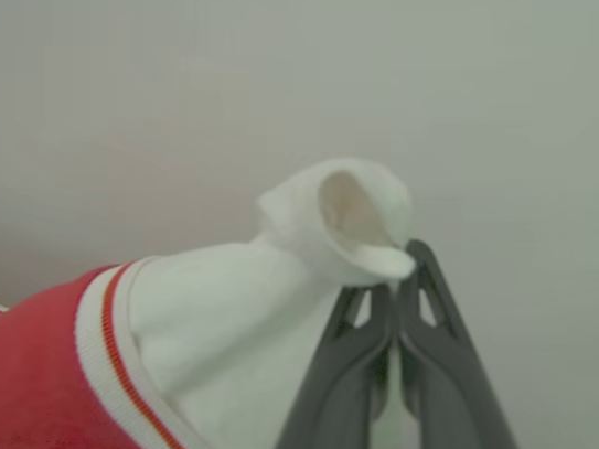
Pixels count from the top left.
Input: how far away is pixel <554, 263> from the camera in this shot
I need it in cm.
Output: 27.1 cm
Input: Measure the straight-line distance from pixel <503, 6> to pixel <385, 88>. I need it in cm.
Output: 6.3 cm
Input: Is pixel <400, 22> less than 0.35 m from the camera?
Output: Yes
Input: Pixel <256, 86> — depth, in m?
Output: 0.268 m
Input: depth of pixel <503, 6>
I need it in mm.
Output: 218 mm
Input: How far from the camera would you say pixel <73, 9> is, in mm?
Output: 274 mm
